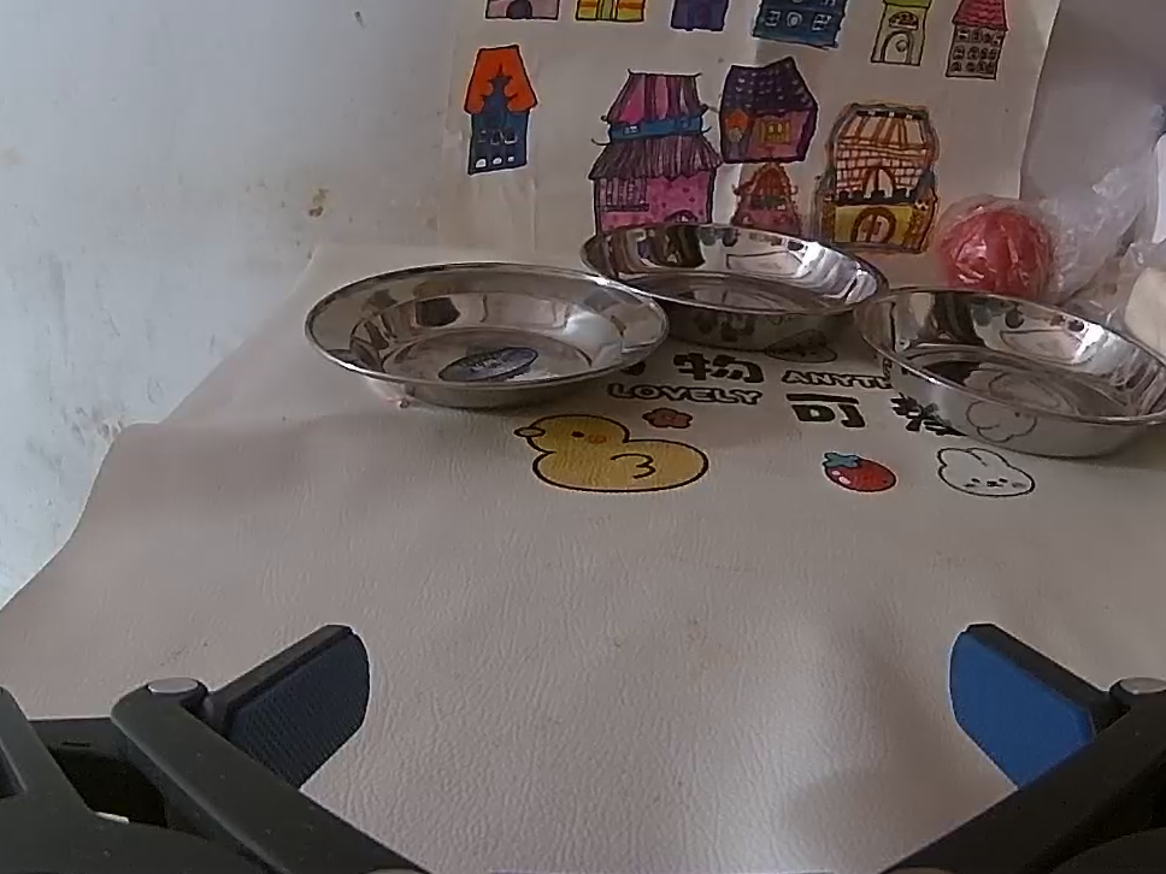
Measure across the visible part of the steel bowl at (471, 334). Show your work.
Real size ≈ 15.8 cm
Opposite edges: (308, 336), (665, 336)
Size in pixels = 665 - 308 = 357 px
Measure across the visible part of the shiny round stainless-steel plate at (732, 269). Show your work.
Real size ≈ 14.6 cm
Opposite edges: (591, 266), (856, 305)
Size in pixels = sqrt((856 - 591)^2 + (305 - 266)^2) = 268 px
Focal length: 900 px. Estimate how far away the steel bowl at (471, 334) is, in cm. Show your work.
Depth = focal length * real size / size in pixels = 900 * 15.8 / 357 = 39.8 cm
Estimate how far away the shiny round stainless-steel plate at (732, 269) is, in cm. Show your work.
Depth = focal length * real size / size in pixels = 900 * 14.6 / 268 = 49.0 cm
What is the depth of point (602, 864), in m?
0.17
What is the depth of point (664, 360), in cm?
43.2
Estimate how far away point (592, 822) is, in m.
0.18
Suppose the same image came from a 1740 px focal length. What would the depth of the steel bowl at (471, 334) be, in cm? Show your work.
Depth = focal length * real size / size in pixels = 1740 * 15.8 / 357 = 77.0 cm
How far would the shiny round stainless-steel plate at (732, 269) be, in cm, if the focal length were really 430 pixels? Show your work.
Depth = focal length * real size / size in pixels = 430 * 14.6 / 268 = 23.4 cm
